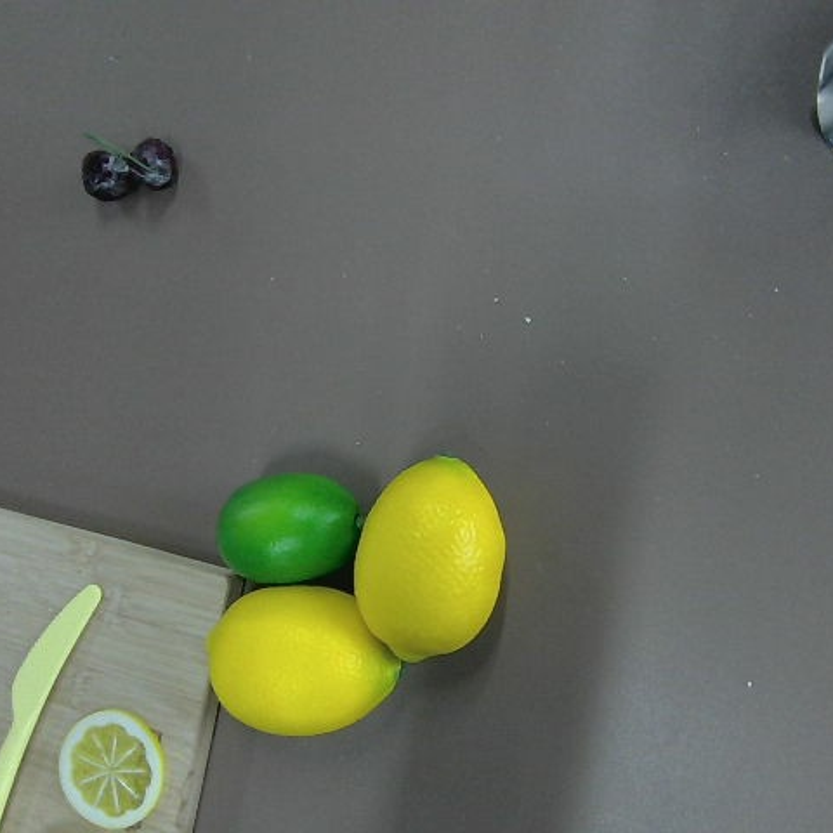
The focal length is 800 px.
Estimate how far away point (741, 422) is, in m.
0.377
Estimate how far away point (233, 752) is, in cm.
41.6
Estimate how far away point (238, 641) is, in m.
0.362
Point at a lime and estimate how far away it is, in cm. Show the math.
Position in the image: (287, 528)
Edges: (288, 474), (288, 582)
Apparent size = 582 - 474 = 108 px
Physical size ≈ 5.0 cm
Depth = focal length · physical size / apparent size = 800 · 5.0 / 108 = 37.0 cm
